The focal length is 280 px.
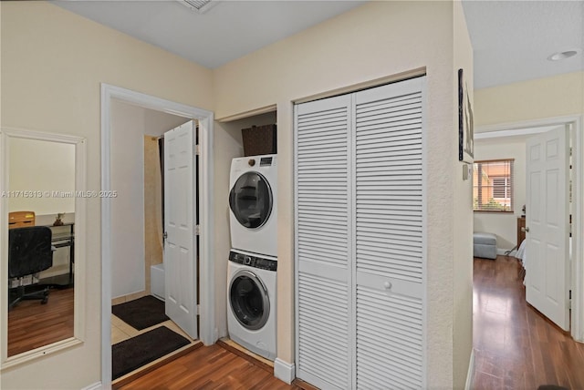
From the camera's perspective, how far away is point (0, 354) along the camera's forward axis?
1.56 metres

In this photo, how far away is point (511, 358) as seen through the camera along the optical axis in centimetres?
240

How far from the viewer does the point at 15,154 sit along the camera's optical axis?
1.62 metres

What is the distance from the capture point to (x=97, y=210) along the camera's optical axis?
1.92 m

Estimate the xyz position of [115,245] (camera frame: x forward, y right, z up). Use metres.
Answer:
(3.49, -2.18, -0.63)

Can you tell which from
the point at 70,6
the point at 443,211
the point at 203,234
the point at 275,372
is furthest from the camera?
the point at 203,234

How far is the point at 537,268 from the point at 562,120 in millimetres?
1734

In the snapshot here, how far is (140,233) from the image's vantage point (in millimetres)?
3734

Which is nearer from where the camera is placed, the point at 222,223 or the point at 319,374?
the point at 319,374

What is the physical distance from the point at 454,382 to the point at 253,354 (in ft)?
5.27

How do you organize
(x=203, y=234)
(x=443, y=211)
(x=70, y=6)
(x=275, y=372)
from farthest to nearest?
(x=203, y=234), (x=275, y=372), (x=70, y=6), (x=443, y=211)

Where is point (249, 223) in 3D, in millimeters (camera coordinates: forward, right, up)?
(2477, -371, -252)

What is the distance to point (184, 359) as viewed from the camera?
241cm

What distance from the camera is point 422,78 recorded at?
158cm

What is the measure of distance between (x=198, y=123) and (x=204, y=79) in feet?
1.33

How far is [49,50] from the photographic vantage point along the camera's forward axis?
1.73 metres

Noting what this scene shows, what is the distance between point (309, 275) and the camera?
82.1 inches

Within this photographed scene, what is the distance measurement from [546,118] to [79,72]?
4.07 meters

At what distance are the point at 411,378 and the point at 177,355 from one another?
1.89 meters

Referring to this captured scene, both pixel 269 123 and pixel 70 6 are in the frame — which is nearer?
pixel 70 6

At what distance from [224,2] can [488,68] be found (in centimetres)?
247

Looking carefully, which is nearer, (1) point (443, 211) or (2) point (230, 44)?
(1) point (443, 211)

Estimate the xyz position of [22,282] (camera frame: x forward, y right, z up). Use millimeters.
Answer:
(1660, -1582, -511)
